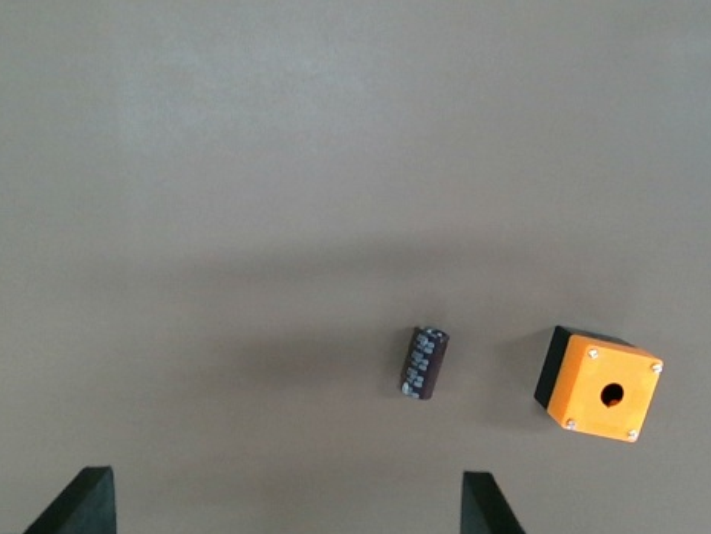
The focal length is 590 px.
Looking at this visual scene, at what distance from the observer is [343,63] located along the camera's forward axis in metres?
0.505

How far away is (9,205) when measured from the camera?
49.6 cm

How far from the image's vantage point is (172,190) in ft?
1.671

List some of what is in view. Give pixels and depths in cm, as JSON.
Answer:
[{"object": "orange box", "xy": [598, 386], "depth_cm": 52.1}]

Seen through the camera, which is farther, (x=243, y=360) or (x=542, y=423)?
(x=542, y=423)

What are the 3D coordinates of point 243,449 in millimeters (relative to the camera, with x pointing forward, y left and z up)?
(562, 107, -174)

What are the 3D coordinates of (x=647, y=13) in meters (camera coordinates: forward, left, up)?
(0.526, -0.256, 0.223)

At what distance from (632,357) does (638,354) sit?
0.037 ft

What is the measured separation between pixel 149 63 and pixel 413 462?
44.1 cm

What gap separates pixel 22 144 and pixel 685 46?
1.921 ft

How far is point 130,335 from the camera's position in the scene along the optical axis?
1.737 ft

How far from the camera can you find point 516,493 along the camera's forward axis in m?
0.603

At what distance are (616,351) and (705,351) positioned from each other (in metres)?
0.143

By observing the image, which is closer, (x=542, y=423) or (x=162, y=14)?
(x=162, y=14)

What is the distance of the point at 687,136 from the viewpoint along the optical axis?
0.551 m

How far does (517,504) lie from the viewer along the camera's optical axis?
60.6 centimetres

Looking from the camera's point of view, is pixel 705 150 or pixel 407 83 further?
pixel 705 150

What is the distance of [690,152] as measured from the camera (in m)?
0.554
